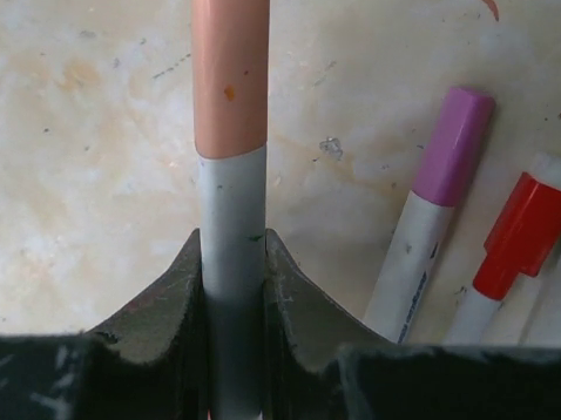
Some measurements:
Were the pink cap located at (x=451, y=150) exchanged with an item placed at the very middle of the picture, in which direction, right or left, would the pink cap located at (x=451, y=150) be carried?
left
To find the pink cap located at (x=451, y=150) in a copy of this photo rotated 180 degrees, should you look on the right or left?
left
